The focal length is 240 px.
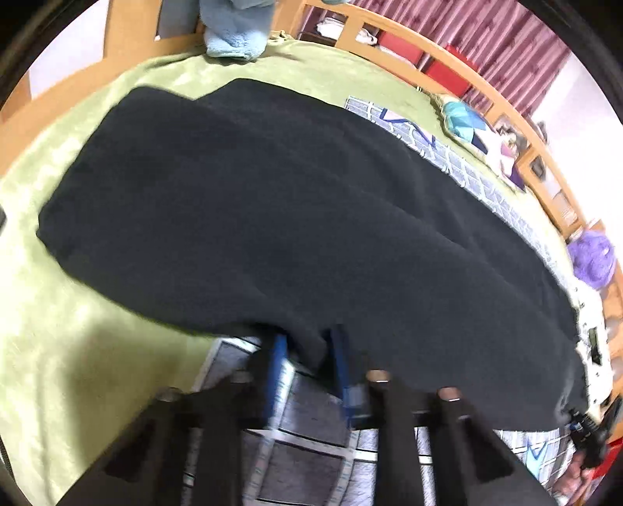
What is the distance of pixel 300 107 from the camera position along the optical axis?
0.235m

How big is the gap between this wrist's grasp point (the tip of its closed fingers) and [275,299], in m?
0.027

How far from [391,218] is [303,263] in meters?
0.077

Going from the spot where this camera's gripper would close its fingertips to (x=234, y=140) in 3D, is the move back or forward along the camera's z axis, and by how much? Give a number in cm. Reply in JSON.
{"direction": "forward", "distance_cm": 2.4}

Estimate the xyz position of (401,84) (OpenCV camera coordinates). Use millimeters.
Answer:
(314, -625, 584)

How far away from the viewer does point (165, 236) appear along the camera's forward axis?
114mm

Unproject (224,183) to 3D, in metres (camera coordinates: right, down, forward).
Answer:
(-0.052, -0.054, 0.138)

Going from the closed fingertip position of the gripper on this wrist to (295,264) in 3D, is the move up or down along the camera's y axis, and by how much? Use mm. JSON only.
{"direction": "up", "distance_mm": 38}

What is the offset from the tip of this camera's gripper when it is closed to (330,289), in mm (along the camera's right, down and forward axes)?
(13, -24, 5)

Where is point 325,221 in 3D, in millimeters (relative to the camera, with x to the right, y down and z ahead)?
(11, -30, 149)

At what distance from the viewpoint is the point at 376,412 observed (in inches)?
2.55

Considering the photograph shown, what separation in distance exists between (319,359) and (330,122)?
245 mm

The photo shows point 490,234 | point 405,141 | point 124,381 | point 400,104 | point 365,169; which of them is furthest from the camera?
point 400,104

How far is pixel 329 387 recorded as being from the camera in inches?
4.41

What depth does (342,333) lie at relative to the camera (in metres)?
0.119

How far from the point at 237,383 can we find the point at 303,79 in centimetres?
47.4

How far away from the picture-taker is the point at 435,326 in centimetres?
14.2

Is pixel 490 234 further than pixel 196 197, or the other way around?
pixel 490 234

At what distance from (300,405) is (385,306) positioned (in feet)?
0.248

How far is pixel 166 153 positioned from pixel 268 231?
0.096 metres

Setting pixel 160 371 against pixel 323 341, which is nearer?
pixel 160 371

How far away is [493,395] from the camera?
0.429 feet

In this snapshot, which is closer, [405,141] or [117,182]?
[117,182]

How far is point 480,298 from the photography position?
0.161 meters

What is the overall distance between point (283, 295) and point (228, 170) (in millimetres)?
90

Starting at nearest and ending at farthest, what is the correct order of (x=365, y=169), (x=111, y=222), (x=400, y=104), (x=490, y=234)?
(x=111, y=222), (x=365, y=169), (x=490, y=234), (x=400, y=104)

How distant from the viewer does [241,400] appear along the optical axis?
69 mm
